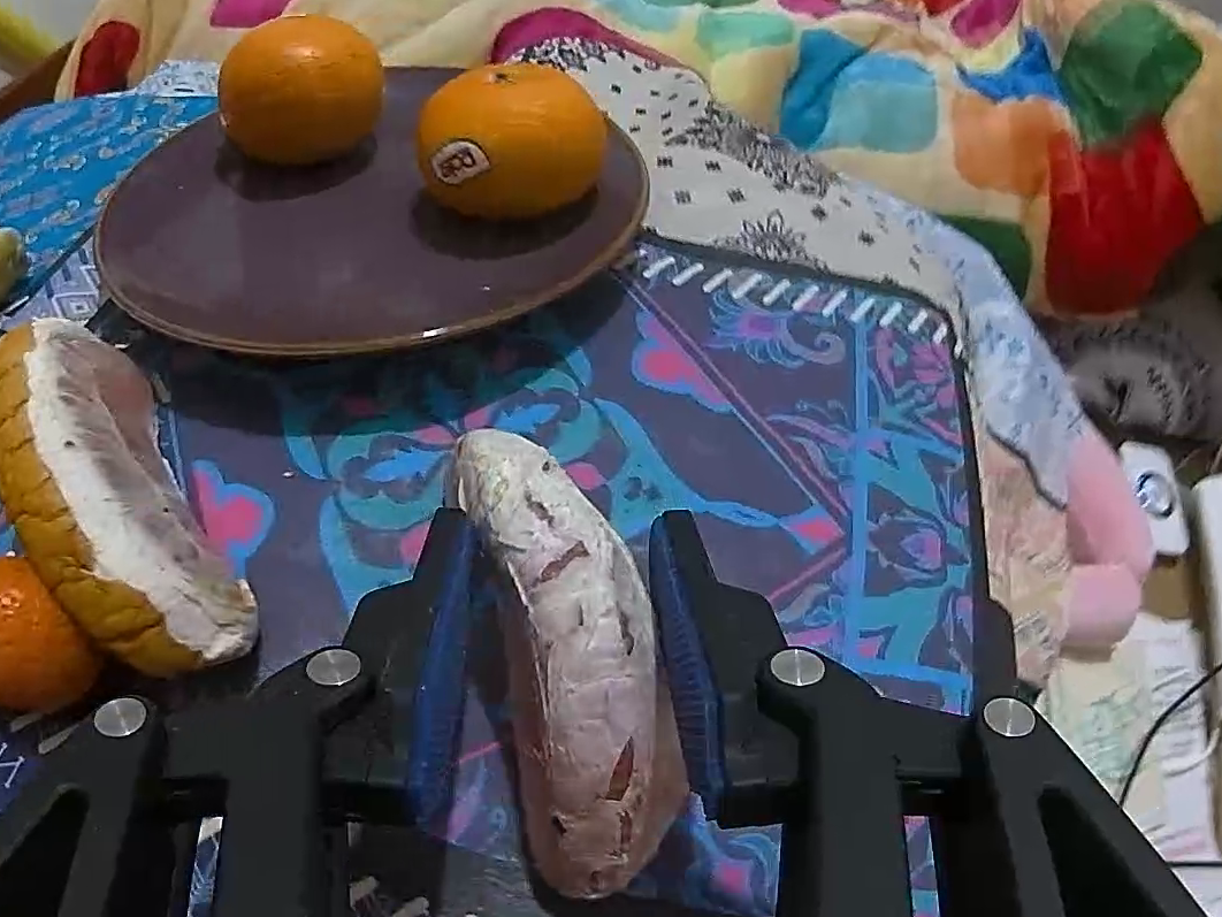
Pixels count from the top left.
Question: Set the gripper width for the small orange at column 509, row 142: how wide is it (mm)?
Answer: I'd estimate 60 millimeters.

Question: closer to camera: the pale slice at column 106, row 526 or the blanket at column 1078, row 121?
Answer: Should be the pale slice.

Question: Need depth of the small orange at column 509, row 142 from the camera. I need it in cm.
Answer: The small orange at column 509, row 142 sits about 20.6 centimeters away.

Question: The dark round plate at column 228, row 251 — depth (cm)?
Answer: I'd say 22.4 centimeters.

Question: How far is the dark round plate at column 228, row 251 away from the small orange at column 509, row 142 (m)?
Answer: That's roughly 0.103 meters.

